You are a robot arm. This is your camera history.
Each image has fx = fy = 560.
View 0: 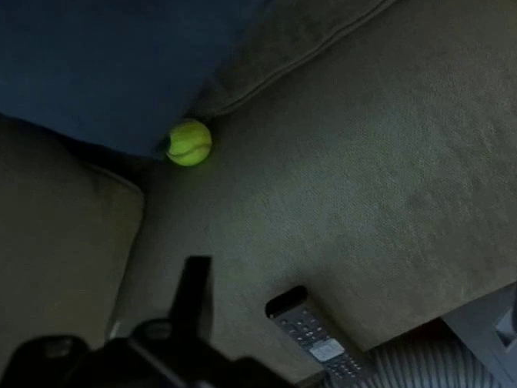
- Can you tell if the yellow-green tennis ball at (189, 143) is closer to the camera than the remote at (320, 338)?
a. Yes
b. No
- b
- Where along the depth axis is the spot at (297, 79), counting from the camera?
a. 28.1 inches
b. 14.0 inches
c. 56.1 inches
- a
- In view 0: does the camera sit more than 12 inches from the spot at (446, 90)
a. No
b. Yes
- b
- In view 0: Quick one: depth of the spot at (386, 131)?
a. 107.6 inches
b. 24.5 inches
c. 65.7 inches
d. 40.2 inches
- b
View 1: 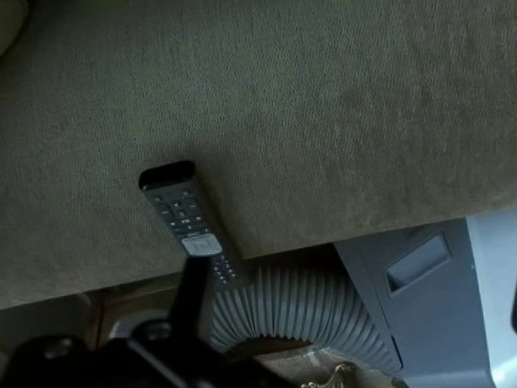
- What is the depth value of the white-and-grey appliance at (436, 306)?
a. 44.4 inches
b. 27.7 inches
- b
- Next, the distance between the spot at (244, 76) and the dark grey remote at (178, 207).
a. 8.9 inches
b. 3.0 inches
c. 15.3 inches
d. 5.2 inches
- d
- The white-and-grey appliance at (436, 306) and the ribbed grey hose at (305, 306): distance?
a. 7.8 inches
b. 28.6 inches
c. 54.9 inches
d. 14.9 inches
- a
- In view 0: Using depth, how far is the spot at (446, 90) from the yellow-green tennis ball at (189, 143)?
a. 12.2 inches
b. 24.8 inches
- a
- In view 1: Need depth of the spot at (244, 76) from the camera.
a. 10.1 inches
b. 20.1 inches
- b
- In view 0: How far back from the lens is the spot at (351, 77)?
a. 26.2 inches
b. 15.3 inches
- a
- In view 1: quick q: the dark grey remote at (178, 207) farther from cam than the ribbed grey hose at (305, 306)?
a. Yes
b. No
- b
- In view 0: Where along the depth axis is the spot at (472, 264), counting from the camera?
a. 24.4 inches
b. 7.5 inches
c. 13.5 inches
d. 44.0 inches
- a
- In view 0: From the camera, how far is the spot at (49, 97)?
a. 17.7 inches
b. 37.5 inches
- a
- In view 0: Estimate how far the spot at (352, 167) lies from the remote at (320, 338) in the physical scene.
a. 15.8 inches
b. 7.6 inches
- b
